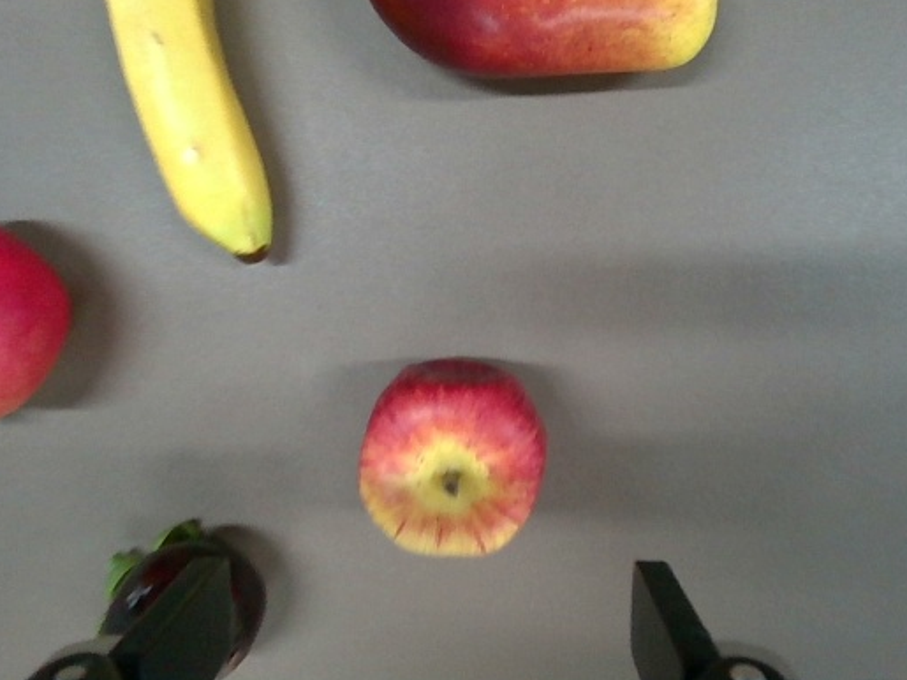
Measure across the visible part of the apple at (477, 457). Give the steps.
Actual size: about 6.3 cm
Edge pixels: (360, 457), (545, 457)
Size in the image = 545 - 360 = 185 px
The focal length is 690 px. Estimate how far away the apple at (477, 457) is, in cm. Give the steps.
Depth = focal length * actual size / size in the image = 690 * 6.3 / 185 = 23.5 cm
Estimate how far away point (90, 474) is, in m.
0.300
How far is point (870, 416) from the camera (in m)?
0.282
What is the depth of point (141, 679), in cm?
11.4
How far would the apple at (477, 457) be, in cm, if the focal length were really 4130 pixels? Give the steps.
Depth = focal length * actual size / size in the image = 4130 * 6.3 / 185 = 140.6 cm
